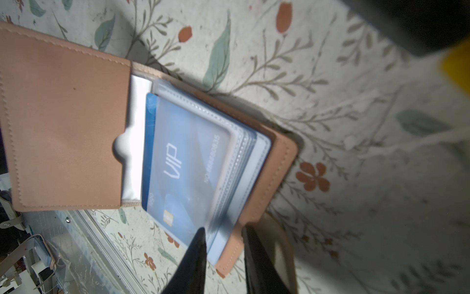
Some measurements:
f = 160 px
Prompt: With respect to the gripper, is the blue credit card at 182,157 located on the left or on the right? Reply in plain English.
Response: Measured against the claw, the blue credit card at 182,157 lies left.

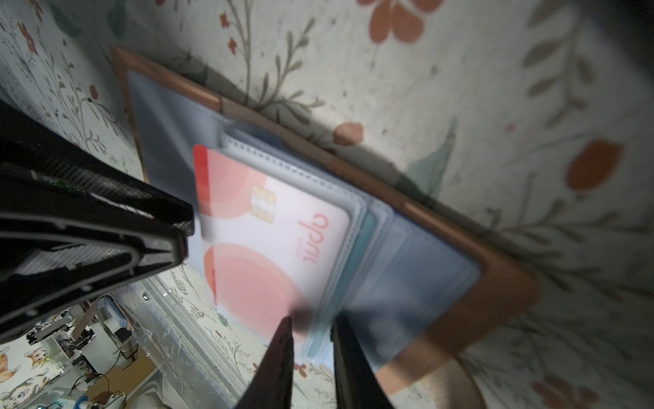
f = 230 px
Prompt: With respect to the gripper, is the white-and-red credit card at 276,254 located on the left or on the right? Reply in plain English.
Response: Measured against the claw, the white-and-red credit card at 276,254 lies left.

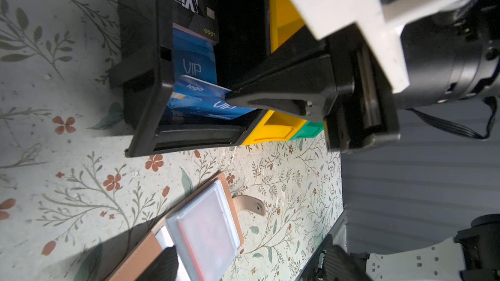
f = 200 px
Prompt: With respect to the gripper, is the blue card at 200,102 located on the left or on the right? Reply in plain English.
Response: Measured against the claw, the blue card at 200,102 lies left.

